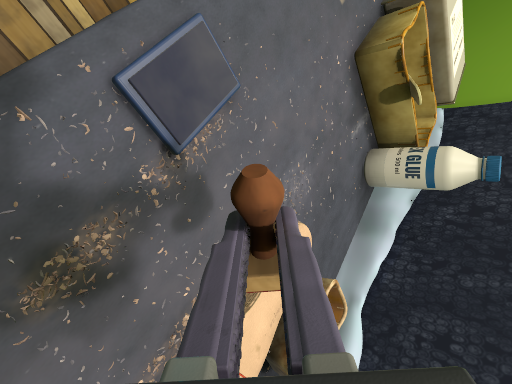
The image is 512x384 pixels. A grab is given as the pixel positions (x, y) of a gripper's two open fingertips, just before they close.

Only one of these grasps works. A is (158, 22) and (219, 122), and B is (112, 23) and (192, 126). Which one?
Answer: A

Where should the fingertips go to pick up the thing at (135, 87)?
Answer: [[148, 29], [215, 128]]

